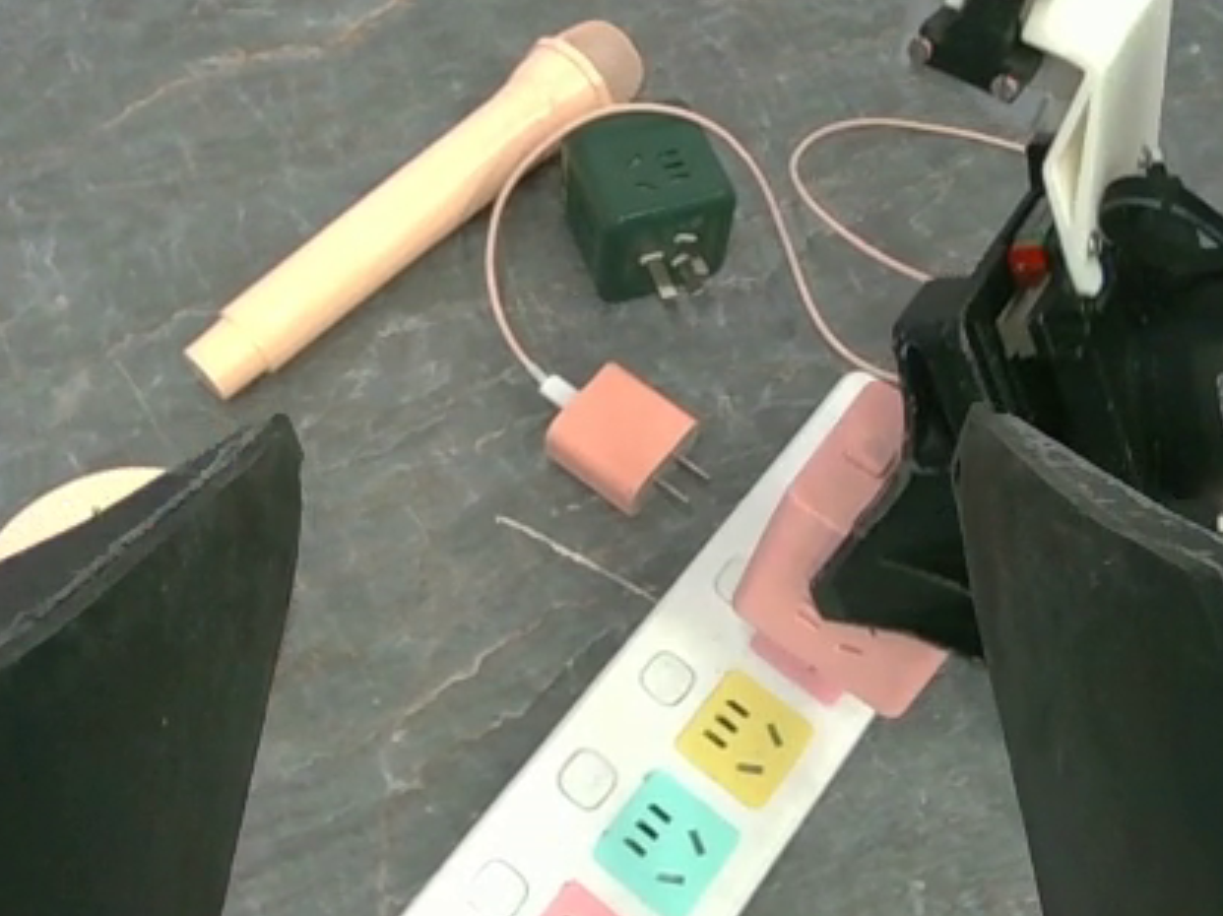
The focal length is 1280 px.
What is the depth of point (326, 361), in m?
0.51
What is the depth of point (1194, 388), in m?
0.27
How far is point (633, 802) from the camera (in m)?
0.40
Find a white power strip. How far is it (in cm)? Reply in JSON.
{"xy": [598, 879], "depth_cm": 38.4}
